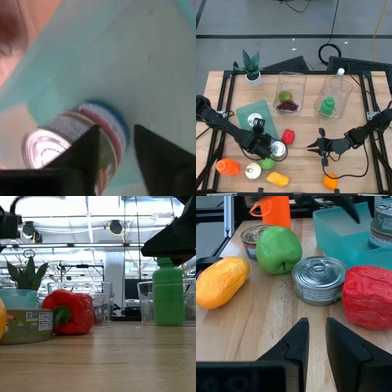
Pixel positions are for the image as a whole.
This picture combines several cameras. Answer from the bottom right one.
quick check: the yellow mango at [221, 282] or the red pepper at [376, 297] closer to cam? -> red pepper
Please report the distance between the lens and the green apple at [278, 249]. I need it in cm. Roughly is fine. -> 28
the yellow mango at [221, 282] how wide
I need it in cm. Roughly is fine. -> 6
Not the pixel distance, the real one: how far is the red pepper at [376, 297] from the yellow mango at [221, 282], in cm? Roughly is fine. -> 20
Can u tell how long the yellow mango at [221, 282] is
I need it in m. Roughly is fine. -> 0.10
